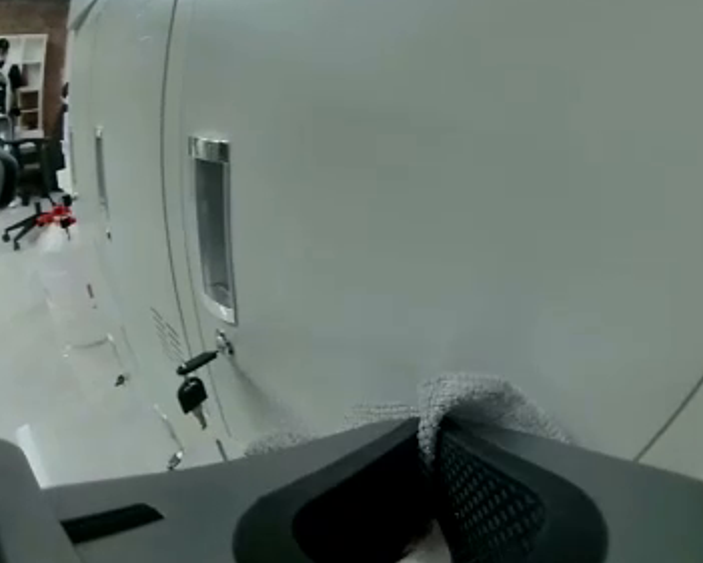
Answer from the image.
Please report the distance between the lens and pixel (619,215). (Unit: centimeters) 5.2 cm
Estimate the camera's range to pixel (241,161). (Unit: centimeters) 13.3 cm
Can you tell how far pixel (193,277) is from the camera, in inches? 8.0 in
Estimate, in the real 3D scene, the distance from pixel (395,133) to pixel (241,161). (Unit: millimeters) 80 mm
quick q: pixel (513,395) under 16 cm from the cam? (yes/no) yes
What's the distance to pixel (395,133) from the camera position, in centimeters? 8.3 cm
